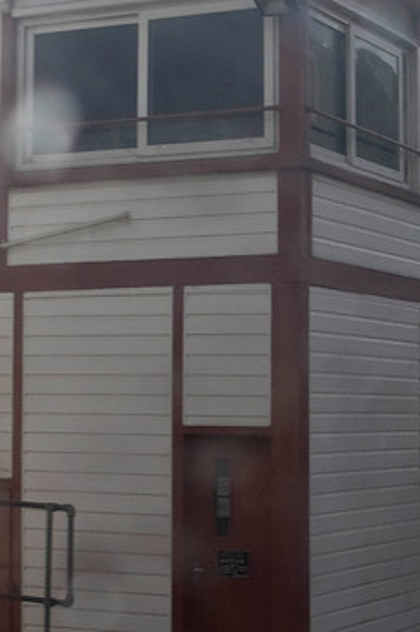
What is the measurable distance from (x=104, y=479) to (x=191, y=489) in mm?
793

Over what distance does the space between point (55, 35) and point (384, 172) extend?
10.8 feet

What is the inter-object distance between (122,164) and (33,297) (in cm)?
142

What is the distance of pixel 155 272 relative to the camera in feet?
42.0

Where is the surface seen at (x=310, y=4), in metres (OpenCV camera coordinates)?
(0.83, -2.58, 12.49)

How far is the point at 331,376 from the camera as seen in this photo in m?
12.7

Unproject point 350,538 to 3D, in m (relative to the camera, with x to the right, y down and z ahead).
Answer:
(1.19, 1.88, 12.96)

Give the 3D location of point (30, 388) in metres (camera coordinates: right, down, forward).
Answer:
(-1.56, 0.63, 13.23)

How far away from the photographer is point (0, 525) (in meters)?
13.1

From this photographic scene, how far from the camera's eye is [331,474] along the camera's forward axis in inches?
499

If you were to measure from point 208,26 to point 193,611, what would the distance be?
4.85 meters

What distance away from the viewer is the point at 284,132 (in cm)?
1236

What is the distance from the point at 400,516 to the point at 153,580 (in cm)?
272

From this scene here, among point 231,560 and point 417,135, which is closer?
point 231,560

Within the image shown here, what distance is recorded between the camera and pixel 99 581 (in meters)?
12.8

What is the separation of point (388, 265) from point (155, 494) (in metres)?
3.16

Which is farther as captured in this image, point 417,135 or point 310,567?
point 417,135

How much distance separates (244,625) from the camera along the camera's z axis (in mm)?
12288

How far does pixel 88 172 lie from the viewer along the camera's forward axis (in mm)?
13062

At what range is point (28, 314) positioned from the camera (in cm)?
1330
